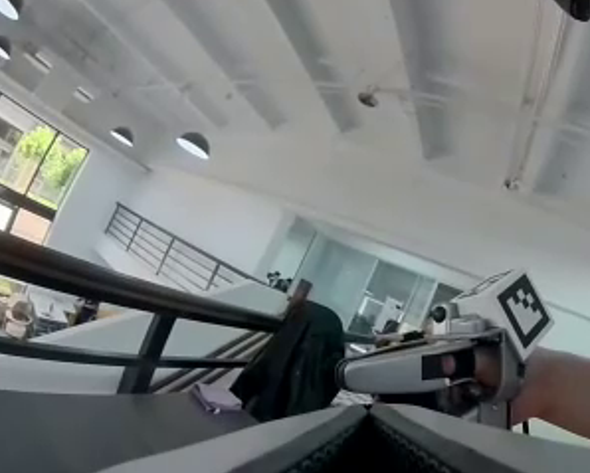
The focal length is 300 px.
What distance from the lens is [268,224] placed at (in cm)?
511.9

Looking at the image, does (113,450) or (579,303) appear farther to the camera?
(579,303)

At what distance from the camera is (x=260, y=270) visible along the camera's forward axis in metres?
5.010

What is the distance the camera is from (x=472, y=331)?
20.8 cm

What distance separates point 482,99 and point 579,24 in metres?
1.427

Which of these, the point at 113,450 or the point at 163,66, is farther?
the point at 163,66

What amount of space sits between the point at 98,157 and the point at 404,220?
260.86 inches

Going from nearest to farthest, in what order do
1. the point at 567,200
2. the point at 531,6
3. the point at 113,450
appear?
the point at 113,450
the point at 531,6
the point at 567,200

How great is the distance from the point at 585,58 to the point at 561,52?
30.1cm

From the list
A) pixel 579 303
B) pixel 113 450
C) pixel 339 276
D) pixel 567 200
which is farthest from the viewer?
pixel 339 276

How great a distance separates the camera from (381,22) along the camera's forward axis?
2533 millimetres

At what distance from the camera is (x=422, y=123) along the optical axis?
10.717ft

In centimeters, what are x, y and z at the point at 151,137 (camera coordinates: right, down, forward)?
(-355.8, -241.6, 722.5)

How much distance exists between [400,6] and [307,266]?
476.3cm

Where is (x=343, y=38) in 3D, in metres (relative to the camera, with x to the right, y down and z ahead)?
(0.445, -2.220, 3.029)

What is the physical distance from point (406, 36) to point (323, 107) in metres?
2.103

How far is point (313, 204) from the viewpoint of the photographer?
4716mm

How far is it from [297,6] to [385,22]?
115.9cm

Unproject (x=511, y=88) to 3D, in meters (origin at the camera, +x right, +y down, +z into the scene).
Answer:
(1.935, -1.465, 2.192)

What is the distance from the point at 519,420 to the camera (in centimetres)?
19.4

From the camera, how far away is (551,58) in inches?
57.38

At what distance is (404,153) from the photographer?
13.852 feet

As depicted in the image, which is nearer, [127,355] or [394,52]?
[127,355]
